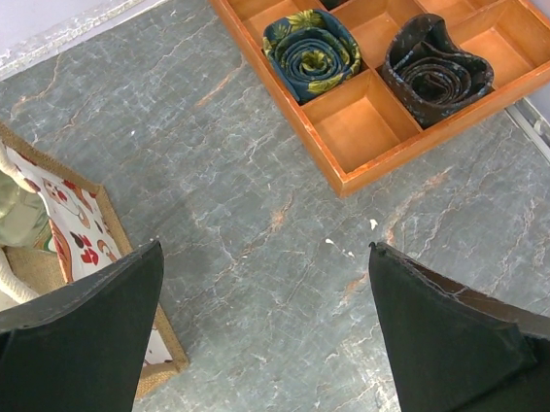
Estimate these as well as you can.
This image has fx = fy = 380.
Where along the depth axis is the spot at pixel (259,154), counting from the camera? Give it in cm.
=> 41.4 cm
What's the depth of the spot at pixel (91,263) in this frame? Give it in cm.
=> 27.6 cm
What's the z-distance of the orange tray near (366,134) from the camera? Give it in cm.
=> 40.5 cm
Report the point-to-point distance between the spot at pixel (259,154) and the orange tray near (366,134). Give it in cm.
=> 11.6 cm
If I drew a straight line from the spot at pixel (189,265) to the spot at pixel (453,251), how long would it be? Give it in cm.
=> 25.9 cm
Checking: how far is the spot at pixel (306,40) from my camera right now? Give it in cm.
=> 39.9 cm
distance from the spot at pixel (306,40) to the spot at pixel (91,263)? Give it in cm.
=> 30.0 cm
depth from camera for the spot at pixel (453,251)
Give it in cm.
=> 36.4 cm
